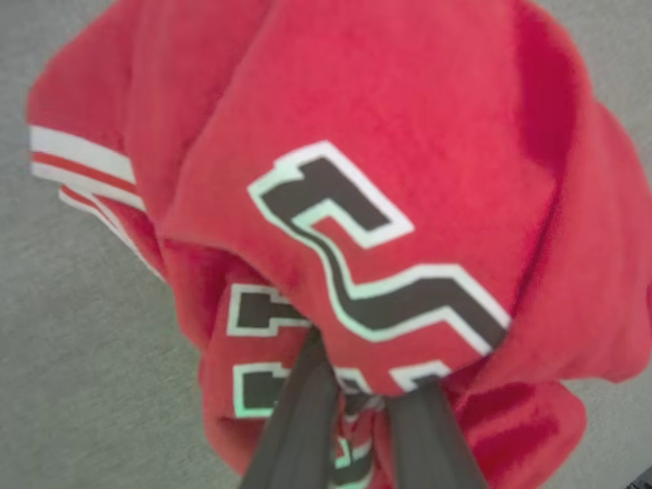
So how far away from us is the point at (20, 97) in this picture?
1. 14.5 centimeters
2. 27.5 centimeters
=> 1.
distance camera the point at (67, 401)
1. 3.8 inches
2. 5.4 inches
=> 2.
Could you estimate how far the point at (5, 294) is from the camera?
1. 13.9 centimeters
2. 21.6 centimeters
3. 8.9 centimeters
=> 1.
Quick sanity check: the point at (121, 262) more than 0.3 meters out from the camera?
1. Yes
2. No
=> 2.
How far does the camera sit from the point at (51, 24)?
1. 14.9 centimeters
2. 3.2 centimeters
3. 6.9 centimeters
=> 1.
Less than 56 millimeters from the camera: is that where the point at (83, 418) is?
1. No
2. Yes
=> 1.
